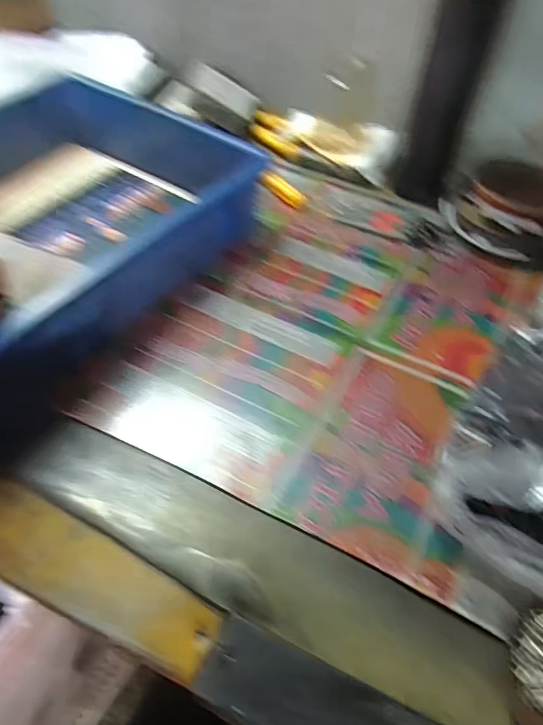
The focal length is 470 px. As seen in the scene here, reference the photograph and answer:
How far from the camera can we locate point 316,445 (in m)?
0.361

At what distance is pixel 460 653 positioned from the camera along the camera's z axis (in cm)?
25.9

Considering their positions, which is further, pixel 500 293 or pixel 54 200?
pixel 54 200

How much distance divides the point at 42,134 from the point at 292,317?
0.380 meters

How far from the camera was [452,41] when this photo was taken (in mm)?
495

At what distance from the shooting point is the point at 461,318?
18.31 inches

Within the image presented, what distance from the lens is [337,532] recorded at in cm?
31.2

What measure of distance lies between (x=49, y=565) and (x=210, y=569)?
10.3 cm

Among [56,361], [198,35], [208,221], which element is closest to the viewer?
[56,361]

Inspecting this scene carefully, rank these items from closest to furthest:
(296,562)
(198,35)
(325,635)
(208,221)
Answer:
(325,635) → (296,562) → (208,221) → (198,35)

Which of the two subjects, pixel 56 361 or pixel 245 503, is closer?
pixel 245 503

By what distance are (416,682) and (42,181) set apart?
0.602 m

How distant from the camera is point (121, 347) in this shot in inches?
16.05

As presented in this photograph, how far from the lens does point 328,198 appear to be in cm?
58.3

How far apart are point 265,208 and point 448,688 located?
48.0cm

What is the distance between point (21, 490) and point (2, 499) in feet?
0.042

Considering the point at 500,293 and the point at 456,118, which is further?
the point at 456,118

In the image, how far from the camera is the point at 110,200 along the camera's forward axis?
1.823 ft

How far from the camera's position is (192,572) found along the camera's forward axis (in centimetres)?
28.7

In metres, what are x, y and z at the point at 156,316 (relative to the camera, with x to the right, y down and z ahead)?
(-0.103, -0.037, 0.434)

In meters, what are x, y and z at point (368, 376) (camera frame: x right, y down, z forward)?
(0.083, 0.015, 0.408)

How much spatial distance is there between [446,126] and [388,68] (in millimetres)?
98

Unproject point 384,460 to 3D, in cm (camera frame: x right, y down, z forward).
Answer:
(8.6, 7.7, 35.4)
